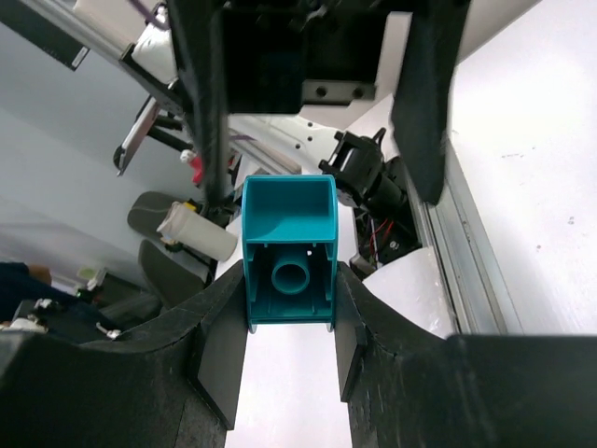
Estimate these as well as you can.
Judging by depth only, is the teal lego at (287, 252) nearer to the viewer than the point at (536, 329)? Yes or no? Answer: yes
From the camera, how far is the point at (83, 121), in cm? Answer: 244.4 cm
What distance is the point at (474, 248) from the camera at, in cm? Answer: 44.9 cm
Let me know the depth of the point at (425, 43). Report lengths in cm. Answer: 14.3 cm
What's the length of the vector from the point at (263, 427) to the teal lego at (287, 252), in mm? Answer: 537 mm
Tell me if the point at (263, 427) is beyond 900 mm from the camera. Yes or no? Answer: no
